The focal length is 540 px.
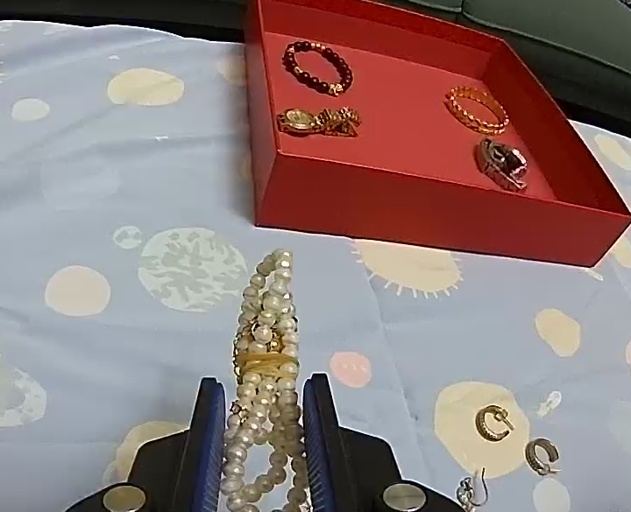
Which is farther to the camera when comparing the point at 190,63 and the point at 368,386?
the point at 190,63

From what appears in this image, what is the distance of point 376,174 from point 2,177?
0.194 m

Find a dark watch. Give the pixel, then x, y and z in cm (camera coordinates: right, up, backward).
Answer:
(504, 163), at (13.9, 6.8, -37.9)

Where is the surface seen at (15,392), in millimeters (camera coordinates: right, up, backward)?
(-115, -53, -183)

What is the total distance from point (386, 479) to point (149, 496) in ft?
0.126

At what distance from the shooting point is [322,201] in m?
0.269

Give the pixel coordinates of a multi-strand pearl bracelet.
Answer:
[265,374]

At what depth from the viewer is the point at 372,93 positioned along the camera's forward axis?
41.1cm

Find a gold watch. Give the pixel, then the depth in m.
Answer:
(316, 122), 0.346 m

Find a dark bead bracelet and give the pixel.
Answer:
[316, 67]

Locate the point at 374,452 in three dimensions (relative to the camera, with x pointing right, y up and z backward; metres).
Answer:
(0.011, -0.035, -0.092)

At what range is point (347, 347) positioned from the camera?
245 mm

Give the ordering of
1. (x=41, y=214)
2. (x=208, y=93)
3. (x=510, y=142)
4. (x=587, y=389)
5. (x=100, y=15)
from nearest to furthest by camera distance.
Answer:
1. (x=41, y=214)
2. (x=587, y=389)
3. (x=208, y=93)
4. (x=510, y=142)
5. (x=100, y=15)

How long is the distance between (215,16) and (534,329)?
793mm

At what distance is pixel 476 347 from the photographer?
0.267 meters

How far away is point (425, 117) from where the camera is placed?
0.409 metres

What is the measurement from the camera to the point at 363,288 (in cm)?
27.2

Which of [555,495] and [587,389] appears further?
[587,389]

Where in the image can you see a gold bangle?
[478, 108]

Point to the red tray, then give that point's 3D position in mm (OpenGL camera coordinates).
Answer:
(440, 207), at (66, 25, -282)

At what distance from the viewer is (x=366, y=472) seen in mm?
86

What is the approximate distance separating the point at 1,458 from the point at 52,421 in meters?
0.025

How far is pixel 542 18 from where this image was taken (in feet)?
3.131
